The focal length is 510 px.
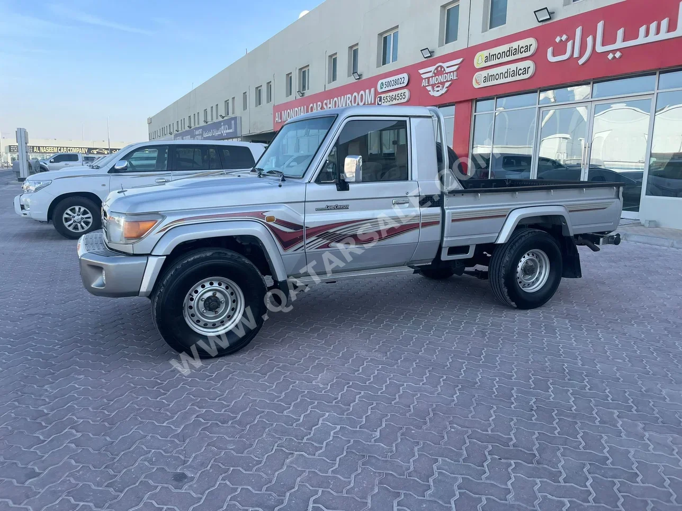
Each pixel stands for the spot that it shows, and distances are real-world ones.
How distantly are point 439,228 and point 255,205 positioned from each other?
188 centimetres

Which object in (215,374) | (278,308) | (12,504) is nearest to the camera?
(12,504)

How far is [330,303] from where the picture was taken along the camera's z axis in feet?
19.9

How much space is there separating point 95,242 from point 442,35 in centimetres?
1477

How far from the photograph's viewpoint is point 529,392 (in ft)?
12.4

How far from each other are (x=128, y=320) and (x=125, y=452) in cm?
257

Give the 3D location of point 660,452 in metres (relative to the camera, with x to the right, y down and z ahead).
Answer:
(1.90, 1.18, 3.04)

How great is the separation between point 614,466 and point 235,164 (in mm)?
9137

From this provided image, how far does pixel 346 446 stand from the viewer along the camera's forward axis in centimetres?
308

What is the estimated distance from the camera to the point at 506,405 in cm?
359

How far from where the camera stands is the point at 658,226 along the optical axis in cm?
1099

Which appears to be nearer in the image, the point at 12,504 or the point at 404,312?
the point at 12,504

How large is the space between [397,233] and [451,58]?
12.5 metres

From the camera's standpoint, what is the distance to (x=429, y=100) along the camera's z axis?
16766 mm

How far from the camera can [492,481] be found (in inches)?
108

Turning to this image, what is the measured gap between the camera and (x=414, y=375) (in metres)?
4.05

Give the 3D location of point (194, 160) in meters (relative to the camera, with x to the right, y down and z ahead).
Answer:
(-2.97, -1.93, 10.34)

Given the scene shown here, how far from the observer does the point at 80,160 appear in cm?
3111

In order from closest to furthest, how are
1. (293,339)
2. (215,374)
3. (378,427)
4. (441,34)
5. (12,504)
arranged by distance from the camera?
1. (12,504)
2. (378,427)
3. (215,374)
4. (293,339)
5. (441,34)

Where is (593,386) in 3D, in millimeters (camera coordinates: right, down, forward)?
(1931, 1007, 3902)

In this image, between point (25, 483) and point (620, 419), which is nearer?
point (25, 483)

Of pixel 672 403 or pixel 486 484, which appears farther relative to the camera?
pixel 672 403

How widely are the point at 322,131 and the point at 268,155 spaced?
0.86m
